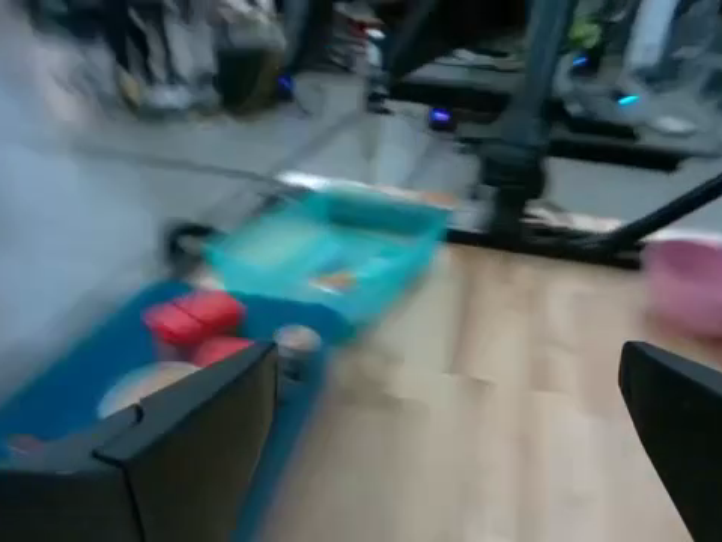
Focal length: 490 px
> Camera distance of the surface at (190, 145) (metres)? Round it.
Roughly 4.15 m.
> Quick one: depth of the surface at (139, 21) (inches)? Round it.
Roughly 188 in from the viewpoint.
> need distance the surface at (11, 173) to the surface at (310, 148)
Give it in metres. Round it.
They're about 2.05 m apart.
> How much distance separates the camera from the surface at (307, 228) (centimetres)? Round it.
Looks like 70 cm.
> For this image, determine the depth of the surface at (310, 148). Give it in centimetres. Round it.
Approximately 410 cm.
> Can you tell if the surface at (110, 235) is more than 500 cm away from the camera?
No.
